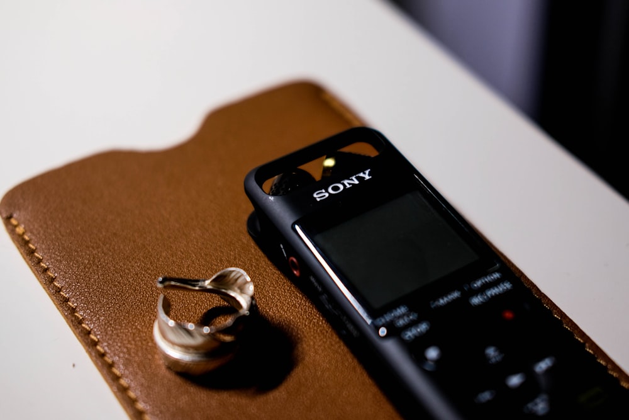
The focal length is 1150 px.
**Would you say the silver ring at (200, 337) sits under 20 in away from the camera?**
yes

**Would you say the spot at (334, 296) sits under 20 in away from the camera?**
yes

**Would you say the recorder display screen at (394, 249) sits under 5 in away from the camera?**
no

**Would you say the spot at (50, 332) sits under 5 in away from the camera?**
no

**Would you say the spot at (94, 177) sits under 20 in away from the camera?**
yes

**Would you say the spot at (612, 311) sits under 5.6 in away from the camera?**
no

